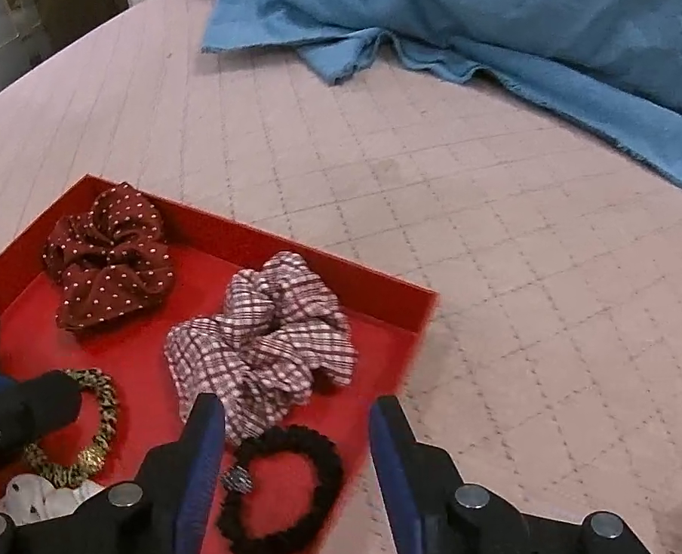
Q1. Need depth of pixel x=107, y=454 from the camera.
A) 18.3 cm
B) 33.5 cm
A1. A

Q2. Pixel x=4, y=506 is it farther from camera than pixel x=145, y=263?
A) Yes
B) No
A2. B

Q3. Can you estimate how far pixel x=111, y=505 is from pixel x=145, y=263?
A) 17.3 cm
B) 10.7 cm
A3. A

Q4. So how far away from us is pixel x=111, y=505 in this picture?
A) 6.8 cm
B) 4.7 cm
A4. A

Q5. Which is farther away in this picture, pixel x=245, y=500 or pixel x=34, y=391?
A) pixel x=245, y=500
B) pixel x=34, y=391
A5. A

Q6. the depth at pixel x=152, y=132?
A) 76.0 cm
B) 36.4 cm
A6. B

